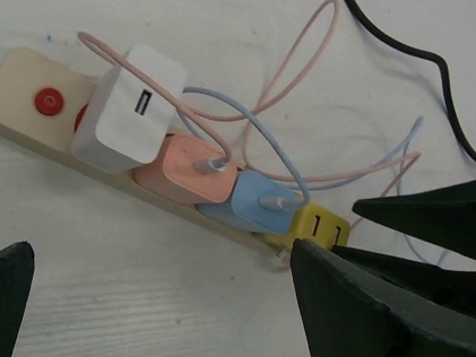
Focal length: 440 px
<question>After the wrist spins the camera half a turn around its viewing axis, where would the beige power strip at (35,98) be relative to the white charger at (123,129): left or right?</question>
<answer>right</answer>
<question>After a horizontal flip of this photo, the gripper would be on which side of the beige power strip at (35,98): right or left?</question>
<answer>left</answer>
<question>Was the camera aimed too far left to have the white charger at (123,129) centred?</question>
<answer>no</answer>
